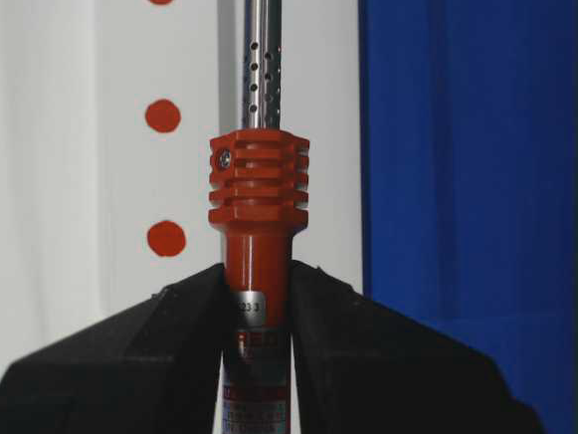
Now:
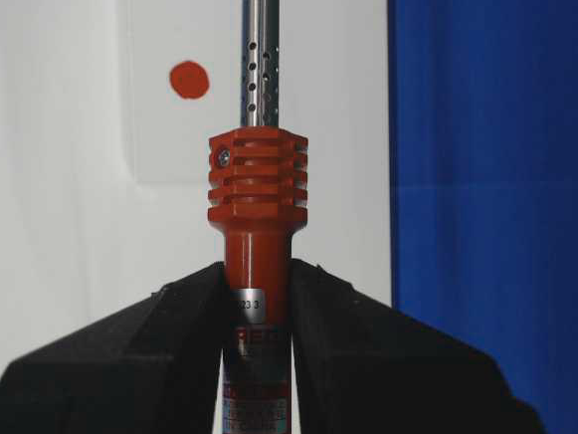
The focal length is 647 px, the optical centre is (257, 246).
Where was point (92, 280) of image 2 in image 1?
hidden
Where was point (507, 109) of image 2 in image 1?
[481, 232]
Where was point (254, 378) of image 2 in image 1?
moved
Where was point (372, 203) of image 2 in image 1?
hidden
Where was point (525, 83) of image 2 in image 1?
[499, 206]
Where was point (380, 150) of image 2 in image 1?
[357, 273]
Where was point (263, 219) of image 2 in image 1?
moved
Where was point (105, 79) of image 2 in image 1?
[87, 210]
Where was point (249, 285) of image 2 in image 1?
moved
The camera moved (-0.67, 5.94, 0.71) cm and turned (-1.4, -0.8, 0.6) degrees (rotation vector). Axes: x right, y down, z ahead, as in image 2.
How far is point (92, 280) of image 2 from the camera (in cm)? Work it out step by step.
Same point in image 1: hidden, so can't triangulate
Depth ≈ 34.3 cm
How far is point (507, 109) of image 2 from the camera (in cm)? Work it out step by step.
Same point in image 1: (481, 232)
Lens distortion: small
With the camera's turn undone = (481, 232) rotated by (1.4, 0.8, -0.6) degrees = (491, 214)
Disparity in y = 214 − 109 = 105 px
Pixels from centre = 214 − 246 = -32 px
Depth = (focal length × move down − pixels from centre × move ahead) / disparity = (647 × 5.94 − (-32) × 0.71) / 105 = (3843.18 − (-22.72)) / 105 = 3865.9 / 105 = 36.8 cm
